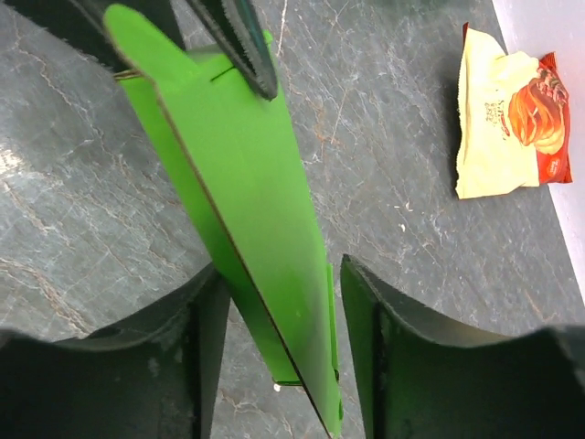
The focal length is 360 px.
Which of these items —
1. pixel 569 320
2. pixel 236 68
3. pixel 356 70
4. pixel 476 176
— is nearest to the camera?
pixel 236 68

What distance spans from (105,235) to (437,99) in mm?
386

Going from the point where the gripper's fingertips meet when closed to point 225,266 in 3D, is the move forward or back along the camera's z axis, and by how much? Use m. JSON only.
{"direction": "back", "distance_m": 0.036}

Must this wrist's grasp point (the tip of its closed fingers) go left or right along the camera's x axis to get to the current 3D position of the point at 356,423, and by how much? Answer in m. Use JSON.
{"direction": "right", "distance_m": 0.019}

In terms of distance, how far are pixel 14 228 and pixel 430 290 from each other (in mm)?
374

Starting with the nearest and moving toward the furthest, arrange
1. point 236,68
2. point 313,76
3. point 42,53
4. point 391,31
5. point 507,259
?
point 236,68 → point 42,53 → point 313,76 → point 391,31 → point 507,259

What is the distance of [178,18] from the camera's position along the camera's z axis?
259mm

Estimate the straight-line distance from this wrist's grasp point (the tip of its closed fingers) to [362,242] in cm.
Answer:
20.7

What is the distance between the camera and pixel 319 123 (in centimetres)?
32.4

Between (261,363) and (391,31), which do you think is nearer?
(261,363)

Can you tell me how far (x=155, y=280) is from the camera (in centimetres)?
24.0

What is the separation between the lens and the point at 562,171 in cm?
51.6

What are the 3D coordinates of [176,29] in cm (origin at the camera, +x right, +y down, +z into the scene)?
(-4.2, -7.0, 13.0)

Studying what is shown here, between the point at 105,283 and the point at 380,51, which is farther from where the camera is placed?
the point at 380,51

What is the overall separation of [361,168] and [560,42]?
0.402 meters

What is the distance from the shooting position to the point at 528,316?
51.4 centimetres

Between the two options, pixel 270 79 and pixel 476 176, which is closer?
pixel 270 79

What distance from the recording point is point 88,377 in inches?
1.53

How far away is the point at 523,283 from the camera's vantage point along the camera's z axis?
0.512 metres

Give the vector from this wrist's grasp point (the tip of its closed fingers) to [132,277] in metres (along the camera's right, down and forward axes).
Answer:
(-0.101, 0.019, 0.082)

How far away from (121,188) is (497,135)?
0.414 metres

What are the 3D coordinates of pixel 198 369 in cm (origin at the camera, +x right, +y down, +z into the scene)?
(-1.8, 3.0, 7.1)

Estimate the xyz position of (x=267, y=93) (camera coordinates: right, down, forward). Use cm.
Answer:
(-0.8, -4.2, 11.9)

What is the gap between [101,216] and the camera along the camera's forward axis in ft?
0.734

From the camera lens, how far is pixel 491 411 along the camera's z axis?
1.43 inches

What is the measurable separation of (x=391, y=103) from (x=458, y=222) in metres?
0.168

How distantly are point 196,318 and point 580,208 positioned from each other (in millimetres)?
705
